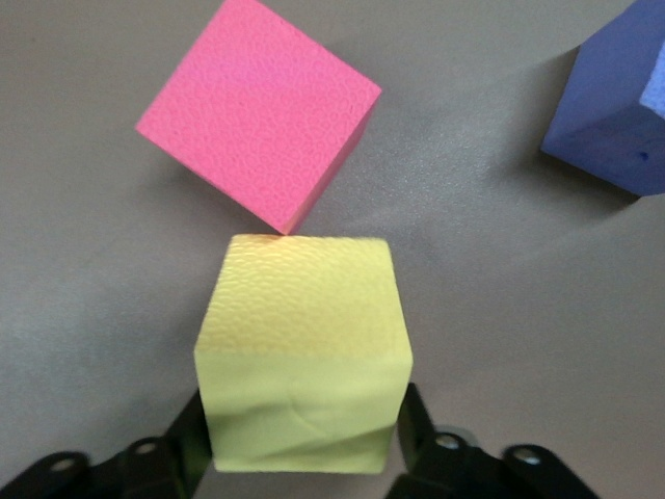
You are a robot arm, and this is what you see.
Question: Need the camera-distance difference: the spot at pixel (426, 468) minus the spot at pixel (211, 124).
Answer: Just about -4 cm.

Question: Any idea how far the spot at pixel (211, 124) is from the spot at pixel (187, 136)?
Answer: Best guess: 1 cm.

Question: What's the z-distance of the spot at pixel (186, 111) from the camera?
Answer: It's roughly 13 cm from the lens.

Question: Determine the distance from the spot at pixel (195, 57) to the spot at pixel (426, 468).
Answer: Just about 14 cm.

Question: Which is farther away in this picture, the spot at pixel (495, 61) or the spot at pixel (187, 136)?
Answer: That's the spot at pixel (495, 61).

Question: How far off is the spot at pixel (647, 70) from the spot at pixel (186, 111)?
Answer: roughly 16 cm

